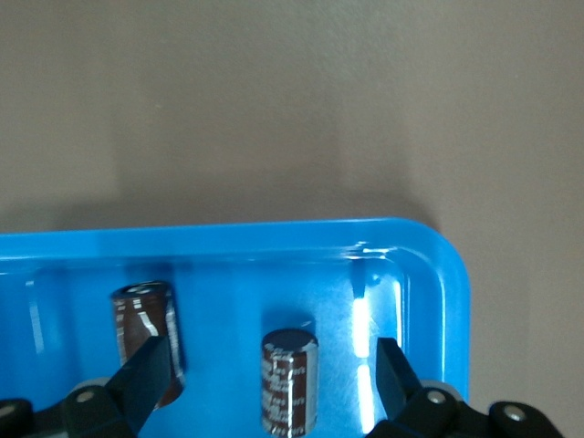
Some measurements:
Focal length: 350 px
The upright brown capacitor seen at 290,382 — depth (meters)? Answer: 0.172 meters.
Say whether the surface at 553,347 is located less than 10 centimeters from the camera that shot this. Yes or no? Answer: No.
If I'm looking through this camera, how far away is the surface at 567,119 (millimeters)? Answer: 173 millimeters.
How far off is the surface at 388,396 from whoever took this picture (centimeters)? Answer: 13.1 centimeters.
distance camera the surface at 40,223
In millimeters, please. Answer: 204 millimeters.
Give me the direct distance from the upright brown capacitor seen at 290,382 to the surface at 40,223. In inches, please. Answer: 6.6 inches.
